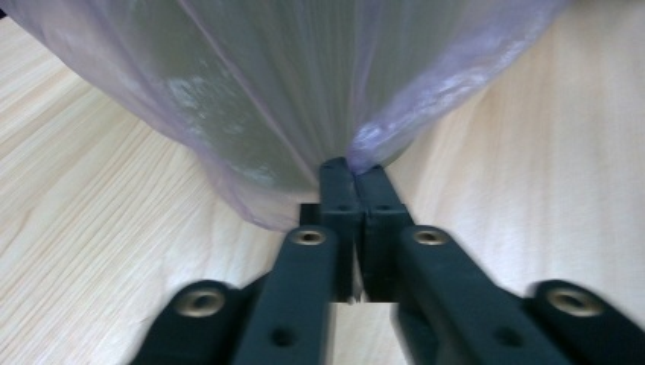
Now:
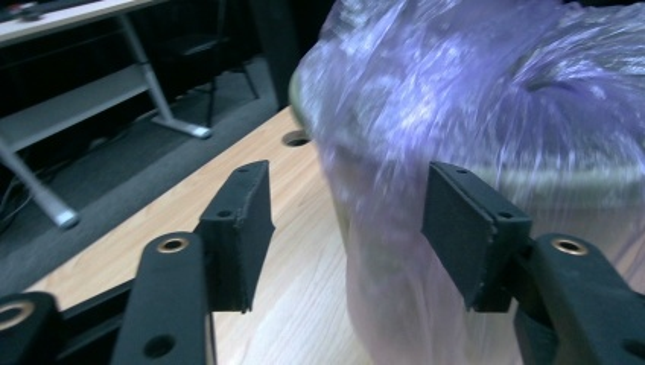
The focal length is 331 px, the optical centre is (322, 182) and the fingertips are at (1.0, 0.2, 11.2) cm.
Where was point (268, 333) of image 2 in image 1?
[59, 198]
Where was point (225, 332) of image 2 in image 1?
out of view
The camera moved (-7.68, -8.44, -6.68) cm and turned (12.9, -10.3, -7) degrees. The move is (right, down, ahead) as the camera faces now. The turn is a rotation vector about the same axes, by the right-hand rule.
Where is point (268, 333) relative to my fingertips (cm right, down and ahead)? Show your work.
In image 1: (59, 198)
Lens distortion: small
Without the rotation = (59, 198) rotated by (-12.9, 10.3, 7) degrees = (136, 242)
Disparity in x = 136 - 268 = -132 px
Pixels from centre = 136 - 322 = -186 px
Depth = (focal length * move right - pixels from centre * move ahead) / disparity = (331 * (-7.68) - (-186) * (-6.68)) / (-132) = (-2542.08 - 1242.48) / (-132) = -3784.56 / (-132) = 28.7 cm
Right of the camera = (x - centre x) * depth / focal length = (268 - 322) * 28.7 / 331 = -4.7 cm
Down from the camera = (y - centre y) * depth / focal length = (333 - 182) * 28.7 / 331 = 13.1 cm
Offset = (right, down, depth) - fingertips = (-4.7, 13.1, 28.7) - (1.0, 0.2, 11.2) = (-5.7, 12.9, 17.5) cm
If I closed now, would that point be between the fingertips? no
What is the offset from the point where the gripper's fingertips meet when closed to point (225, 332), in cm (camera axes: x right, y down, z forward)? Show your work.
In image 1: out of view, so can't triangulate
Depth: about 28.8 cm
Right of the camera = (x - centre x) * depth / focal length = (225 - 322) * 28.8 / 331 = -8.4 cm
Down from the camera = (y - centre y) * depth / focal length = (332 - 182) * 28.8 / 331 = 13.1 cm
Offset = (right, down, depth) - fingertips = (-8.4, 13.1, 28.8) - (1.0, 0.2, 11.2) = (-9.4, 12.9, 17.6) cm
If I closed now, would that point be between the fingertips? no
